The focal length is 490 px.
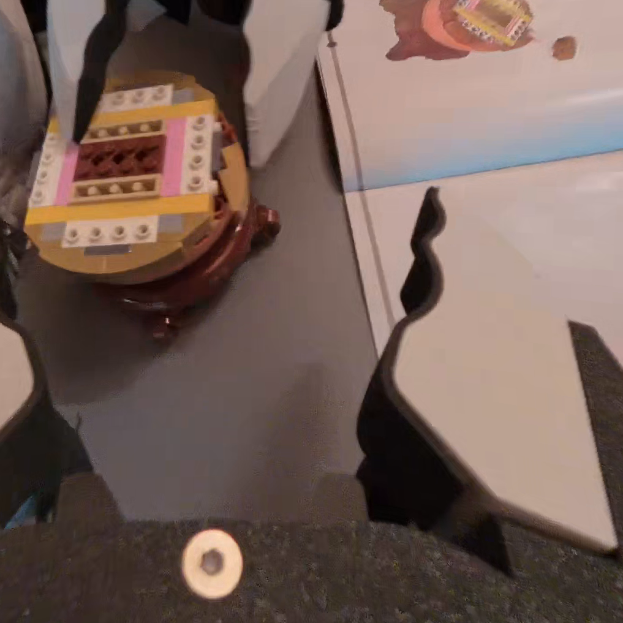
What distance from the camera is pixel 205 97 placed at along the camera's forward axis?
0.16m

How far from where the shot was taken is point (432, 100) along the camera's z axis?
0.22 meters

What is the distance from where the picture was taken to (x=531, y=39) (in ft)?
0.75

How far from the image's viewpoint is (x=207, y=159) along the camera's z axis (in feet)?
0.49

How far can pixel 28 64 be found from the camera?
0.21 m

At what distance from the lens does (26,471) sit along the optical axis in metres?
0.07

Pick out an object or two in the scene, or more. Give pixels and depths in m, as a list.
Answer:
- model (131, 182): 0.148 m

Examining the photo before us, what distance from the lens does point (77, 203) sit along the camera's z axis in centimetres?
14.7

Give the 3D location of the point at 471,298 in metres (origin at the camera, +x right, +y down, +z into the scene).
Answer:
(0.026, -0.004, 0.095)

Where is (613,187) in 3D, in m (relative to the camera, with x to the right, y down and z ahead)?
(0.112, -0.051, 0.212)

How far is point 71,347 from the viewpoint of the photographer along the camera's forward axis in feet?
0.66
